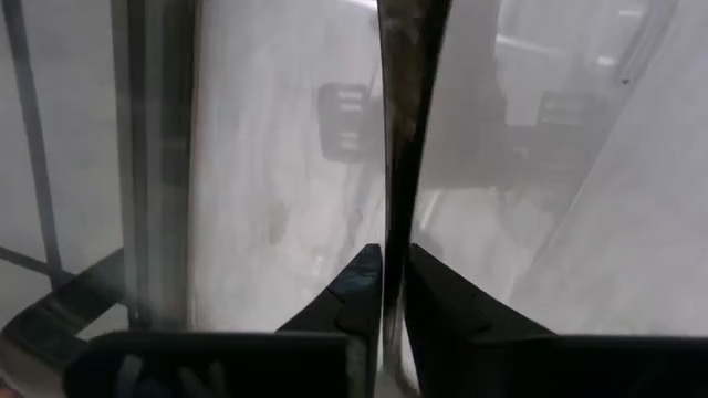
If you measured straight from the surface at (160,188) to the surface at (451,257) with a ruler, what would you get in inches?

roughly 5.0 in

Is the distance from the camera to the surface at (524,313) greater than the distance to the surface at (274,67)? (Y/N)

Y

I need to know which is nearer the camera, the surface at (189,200) or the surface at (672,64).

the surface at (672,64)

Is the surface at (451,257) less than 7.8 in from the camera? (Y/N)

Y

What depth does the camera see the surface at (160,188) at in inches?

roughly 6.2 in

Please tell me the depth of the surface at (585,110) as seen from the camera. In inches, please.

roughly 4.4 in

